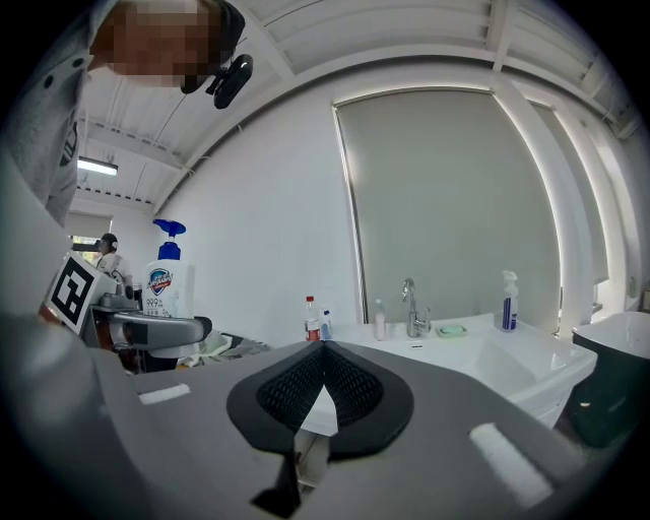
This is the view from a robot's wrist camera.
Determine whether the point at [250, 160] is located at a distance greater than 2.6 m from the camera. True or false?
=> False
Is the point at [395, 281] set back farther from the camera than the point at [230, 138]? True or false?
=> False
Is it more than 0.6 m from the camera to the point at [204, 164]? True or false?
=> True
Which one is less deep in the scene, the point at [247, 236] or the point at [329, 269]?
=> point at [329, 269]
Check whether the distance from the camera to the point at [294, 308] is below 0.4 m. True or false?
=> False
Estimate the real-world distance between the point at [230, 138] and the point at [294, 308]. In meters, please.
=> 1.925
